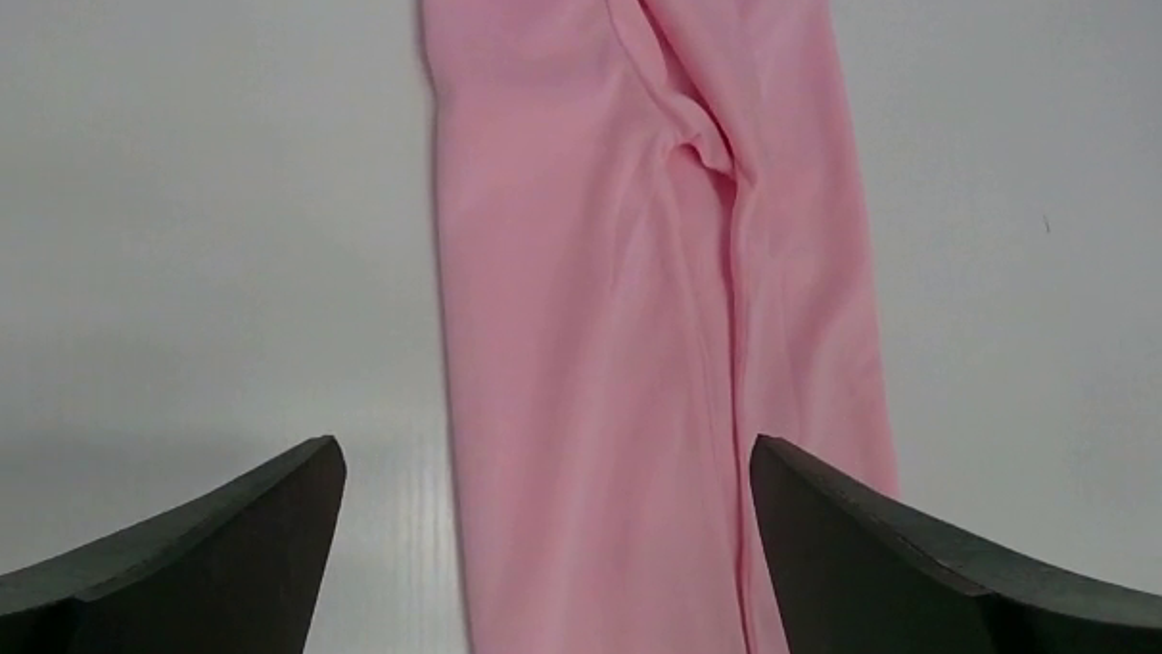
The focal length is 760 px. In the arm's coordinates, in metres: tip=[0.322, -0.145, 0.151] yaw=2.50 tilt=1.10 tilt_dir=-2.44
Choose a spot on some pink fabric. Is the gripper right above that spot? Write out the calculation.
Pink fabric: pixel (656, 271)
Going straight down, the gripper lands at: (404, 470)
Gap right in the picture: about 0.101 m
Gap up in the picture: about 0.083 m
Picture right, in the arm's axes = (cos(yaw), sin(yaw)) = (cos(2.50), sin(2.50)) = (-0.801, 0.598)
Picture up, in the arm's axes = (-sin(yaw), cos(yaw)) = (-0.598, -0.801)
Move = gap right * picture right + gap up * picture up = 0.101 * (-0.801, 0.598) + 0.083 * (-0.598, -0.801) = (-0.131, -0.006) m
Goal = tip + move = (0.322, -0.145) + (-0.131, -0.006) = (0.191, -0.151) m
Distance to move = sqrt((-0.131)^2 + (-0.006)^2) = 0.131 m
Lined up (within 0.02 m)? 0.131 >= 0.02, so no
